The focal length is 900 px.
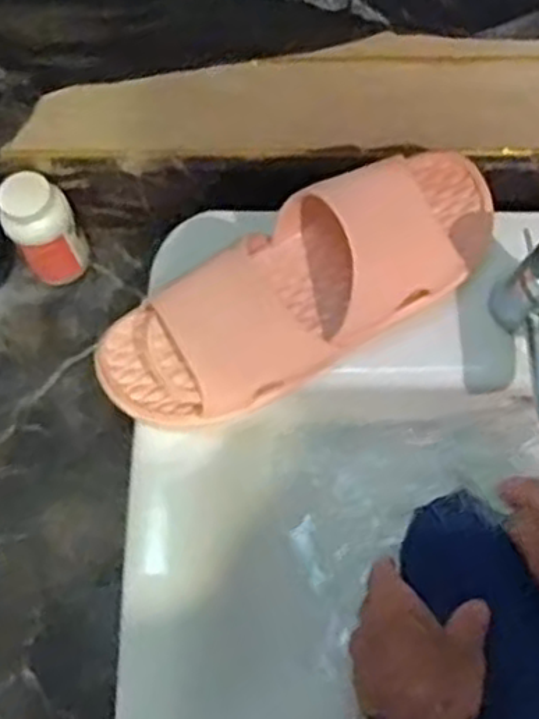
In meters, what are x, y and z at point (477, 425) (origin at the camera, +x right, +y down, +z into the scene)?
(0.166, 0.051, 0.715)

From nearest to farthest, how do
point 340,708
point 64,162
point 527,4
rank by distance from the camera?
point 527,4 → point 340,708 → point 64,162

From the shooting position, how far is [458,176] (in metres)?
0.635

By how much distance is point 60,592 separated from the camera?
69.5 cm

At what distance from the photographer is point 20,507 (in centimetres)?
71.2

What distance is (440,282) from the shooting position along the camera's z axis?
602mm

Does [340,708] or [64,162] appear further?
[64,162]

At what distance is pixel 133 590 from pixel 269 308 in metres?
0.206

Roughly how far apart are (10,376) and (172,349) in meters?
0.209

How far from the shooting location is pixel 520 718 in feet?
1.833

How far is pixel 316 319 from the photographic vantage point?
615 millimetres

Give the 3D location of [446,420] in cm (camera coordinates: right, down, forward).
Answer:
(14.1, 4.7, 71.2)

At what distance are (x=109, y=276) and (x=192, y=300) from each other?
8.15 inches

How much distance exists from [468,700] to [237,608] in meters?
0.172

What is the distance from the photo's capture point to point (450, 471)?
0.695 meters

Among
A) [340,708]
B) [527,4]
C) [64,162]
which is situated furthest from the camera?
[64,162]

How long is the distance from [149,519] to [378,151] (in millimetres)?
324

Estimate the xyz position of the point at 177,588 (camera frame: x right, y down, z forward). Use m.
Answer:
(-0.061, 0.152, 0.620)

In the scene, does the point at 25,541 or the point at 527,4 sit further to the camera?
the point at 25,541

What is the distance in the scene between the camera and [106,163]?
698mm

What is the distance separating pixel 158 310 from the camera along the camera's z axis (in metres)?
0.604

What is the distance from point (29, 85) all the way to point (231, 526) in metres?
0.326
